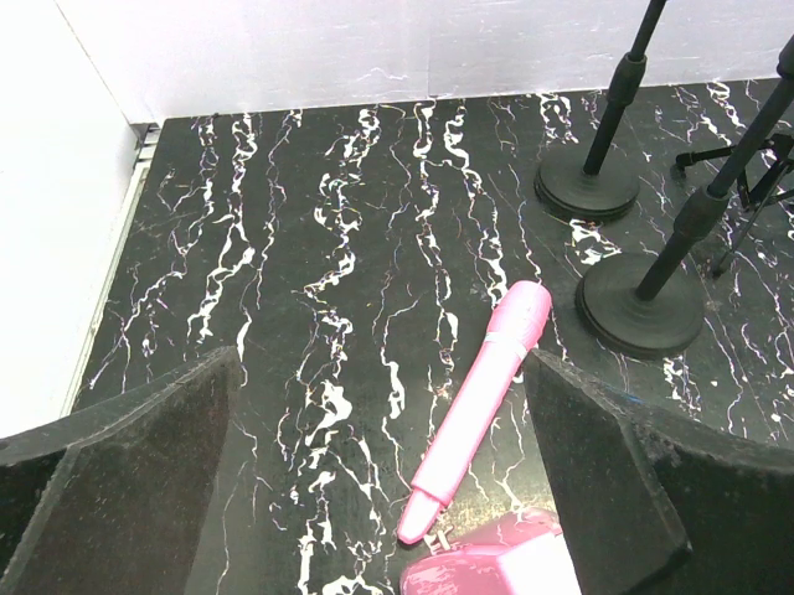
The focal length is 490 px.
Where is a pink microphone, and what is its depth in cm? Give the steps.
Location: (519, 316)
Edge pixels: (407, 543), (536, 284)
Span in pixels = sqrt((536 - 407)**2 + (543 - 284)**2) = 289 px
Physical span ~ 23.3 cm
Distance = focal length * physical span / span in pixels = 490 * 23.3 / 289 = 39.5 cm
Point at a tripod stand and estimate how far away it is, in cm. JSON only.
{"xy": [757, 198], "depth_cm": 47.9}
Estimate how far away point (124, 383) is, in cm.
43.8
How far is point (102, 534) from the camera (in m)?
0.08
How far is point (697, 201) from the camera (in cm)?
33.3
